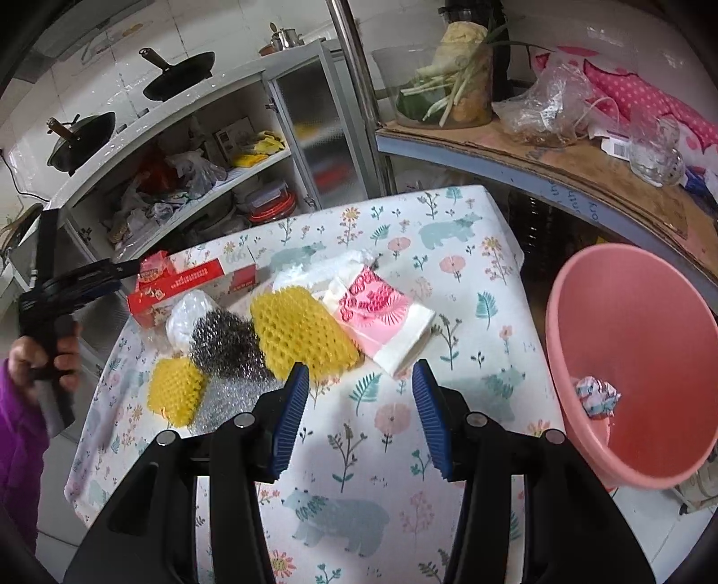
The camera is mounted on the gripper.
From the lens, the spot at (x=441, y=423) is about 3 inches away.
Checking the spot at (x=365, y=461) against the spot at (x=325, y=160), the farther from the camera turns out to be the spot at (x=325, y=160).
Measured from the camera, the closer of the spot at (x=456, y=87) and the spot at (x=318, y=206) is the spot at (x=456, y=87).
